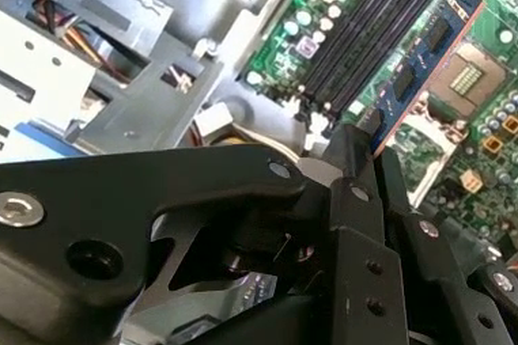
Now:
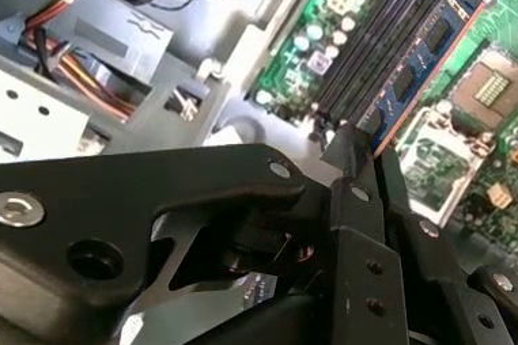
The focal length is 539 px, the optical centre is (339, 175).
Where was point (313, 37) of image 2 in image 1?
[302, 23]
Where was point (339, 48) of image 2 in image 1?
[325, 34]
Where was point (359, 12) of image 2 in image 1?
[345, 2]
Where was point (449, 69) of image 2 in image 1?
hidden
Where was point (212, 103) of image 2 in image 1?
[205, 80]
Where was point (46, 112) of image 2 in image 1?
[59, 63]
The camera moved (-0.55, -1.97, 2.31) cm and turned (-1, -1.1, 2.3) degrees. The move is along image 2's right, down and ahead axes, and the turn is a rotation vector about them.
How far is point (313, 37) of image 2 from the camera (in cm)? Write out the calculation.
In image 1: (302, 23)
Lens distortion: small
Corrected for the turn = (302, 23) rotated by (1, 1.1, -2.3) degrees = (306, 14)
Shift in y = 14 - 37 = -23 px
Pixels from centre = 14 - 175 = -161 px
Depth = (focal length · move down - pixels from centre · move ahead) / shift = (539 · (-1.97) - (-161) · 2.31) / (-23) = (-1061.83 - (-371.91)) / (-23) = -689.92 / (-23) = 30.0 cm
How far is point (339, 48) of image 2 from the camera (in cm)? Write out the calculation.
In image 1: (325, 34)
Lens distortion: small
Corrected for the turn = (325, 34) rotated by (1, 1.1, -2.3) degrees = (329, 24)
Shift in y = 24 - 48 = -24 px
Pixels from centre = 24 - 175 = -151 px
Depth = (focal length · move down - pixels from centre · move ahead) / shift = (539 · (-1.97) - (-151) · 2.31) / (-24) = (-1061.83 - (-348.81)) / (-24) = -713.02 / (-24) = 29.7 cm
